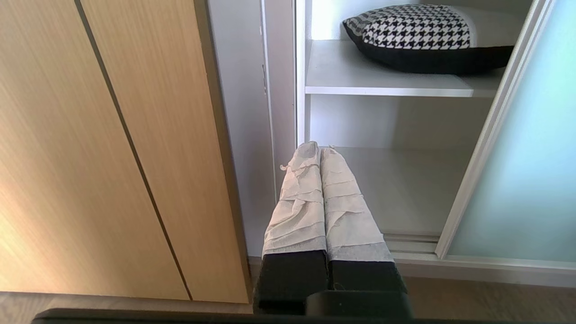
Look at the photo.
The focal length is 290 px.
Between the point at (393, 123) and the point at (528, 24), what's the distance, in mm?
approx 662 millimeters

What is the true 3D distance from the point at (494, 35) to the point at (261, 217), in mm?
It's about 672 millimeters.

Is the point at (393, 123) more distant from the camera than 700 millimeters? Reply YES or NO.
YES

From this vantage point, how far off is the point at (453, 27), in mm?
It's about 631 millimeters away.

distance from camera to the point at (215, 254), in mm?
About 667 millimeters from the camera.

